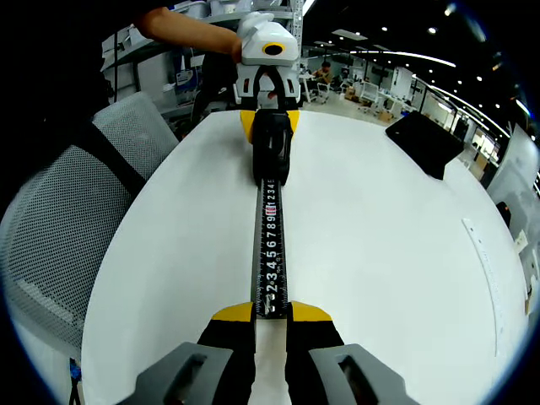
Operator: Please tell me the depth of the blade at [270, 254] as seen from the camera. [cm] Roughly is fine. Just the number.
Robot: 15
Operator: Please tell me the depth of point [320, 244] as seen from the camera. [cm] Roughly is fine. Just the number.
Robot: 17
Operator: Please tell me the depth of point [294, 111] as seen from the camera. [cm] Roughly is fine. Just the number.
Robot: 23
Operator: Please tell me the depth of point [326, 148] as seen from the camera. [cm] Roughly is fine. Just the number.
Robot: 31
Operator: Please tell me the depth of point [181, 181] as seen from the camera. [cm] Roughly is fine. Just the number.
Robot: 23
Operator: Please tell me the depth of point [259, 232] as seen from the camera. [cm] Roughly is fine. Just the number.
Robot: 16
